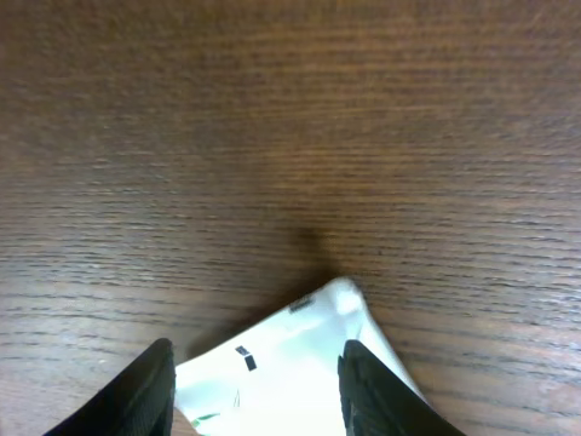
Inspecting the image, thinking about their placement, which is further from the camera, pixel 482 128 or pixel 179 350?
pixel 179 350

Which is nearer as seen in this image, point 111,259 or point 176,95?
point 176,95

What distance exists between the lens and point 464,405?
0.416 feet

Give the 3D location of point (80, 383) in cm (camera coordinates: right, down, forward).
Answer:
(-8.6, 6.7, 15.2)

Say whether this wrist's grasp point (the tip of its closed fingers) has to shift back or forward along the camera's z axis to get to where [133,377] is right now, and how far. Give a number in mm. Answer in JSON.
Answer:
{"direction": "back", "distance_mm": 24}

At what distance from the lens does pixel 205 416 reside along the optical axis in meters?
0.134

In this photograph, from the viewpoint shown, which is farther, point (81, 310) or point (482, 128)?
point (81, 310)

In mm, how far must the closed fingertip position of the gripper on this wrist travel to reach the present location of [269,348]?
30

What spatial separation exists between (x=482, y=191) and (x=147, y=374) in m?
0.091

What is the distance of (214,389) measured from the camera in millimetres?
131

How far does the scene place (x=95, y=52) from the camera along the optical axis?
108mm

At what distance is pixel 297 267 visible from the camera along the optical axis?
0.120 metres

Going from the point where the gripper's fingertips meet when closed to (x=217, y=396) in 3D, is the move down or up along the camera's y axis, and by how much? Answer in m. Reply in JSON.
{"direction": "down", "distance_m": 0.026}

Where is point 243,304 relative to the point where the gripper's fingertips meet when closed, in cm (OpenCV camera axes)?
(-0.7, -0.6, 3.3)

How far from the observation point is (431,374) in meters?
0.125

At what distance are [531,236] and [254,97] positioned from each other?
8.1cm

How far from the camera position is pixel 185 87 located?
0.108m

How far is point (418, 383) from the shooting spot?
0.127m

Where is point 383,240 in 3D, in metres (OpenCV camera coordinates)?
(0.026, 0.006, 0.114)

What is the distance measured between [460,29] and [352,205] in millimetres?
49

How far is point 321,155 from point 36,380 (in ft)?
0.498

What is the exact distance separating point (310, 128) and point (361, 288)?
4.9cm

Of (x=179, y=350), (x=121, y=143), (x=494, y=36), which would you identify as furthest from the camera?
(x=179, y=350)

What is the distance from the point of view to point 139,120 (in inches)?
4.45

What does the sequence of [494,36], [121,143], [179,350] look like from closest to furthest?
[494,36], [121,143], [179,350]

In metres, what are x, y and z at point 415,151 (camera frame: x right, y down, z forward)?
(0.032, -0.017, 0.105)
